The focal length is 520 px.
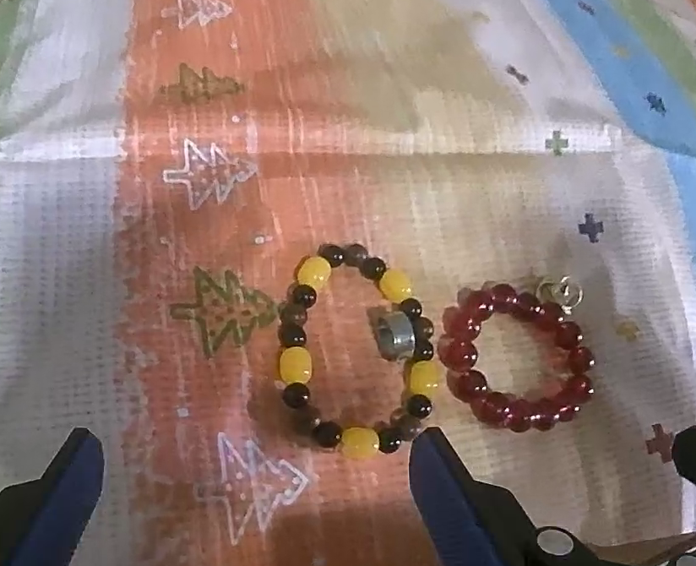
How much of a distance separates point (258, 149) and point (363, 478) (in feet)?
0.498

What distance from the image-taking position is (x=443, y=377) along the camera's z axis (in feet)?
0.677

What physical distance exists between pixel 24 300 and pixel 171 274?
2.41 inches

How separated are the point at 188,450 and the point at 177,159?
5.11 inches

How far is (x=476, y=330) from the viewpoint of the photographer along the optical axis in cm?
21.8

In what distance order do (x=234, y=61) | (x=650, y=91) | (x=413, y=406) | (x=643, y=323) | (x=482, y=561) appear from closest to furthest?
(x=482, y=561)
(x=413, y=406)
(x=643, y=323)
(x=234, y=61)
(x=650, y=91)

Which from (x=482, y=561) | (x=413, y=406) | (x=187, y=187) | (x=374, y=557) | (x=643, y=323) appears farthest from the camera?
(x=643, y=323)

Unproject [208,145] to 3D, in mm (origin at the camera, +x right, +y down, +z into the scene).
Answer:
(-63, -64, 229)

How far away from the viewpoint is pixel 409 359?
0.206 m

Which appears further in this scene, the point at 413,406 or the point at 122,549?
the point at 413,406

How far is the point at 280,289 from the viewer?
20.6 centimetres

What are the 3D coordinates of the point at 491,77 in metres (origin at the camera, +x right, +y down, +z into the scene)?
(0.091, -0.124, 0.292)

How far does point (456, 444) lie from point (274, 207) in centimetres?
12.5

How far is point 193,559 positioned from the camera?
14.9 cm

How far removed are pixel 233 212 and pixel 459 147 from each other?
0.123 m

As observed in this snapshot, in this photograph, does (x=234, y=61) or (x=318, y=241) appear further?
(x=234, y=61)

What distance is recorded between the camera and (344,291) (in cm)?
21.3

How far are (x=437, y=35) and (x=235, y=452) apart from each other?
272 mm

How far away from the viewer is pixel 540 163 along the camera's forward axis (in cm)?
26.7

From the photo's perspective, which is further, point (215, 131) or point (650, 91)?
point (650, 91)

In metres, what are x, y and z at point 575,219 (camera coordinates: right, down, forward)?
(0.122, -0.034, 0.257)

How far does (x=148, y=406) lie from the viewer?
17.0cm

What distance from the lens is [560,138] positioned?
0.279 metres
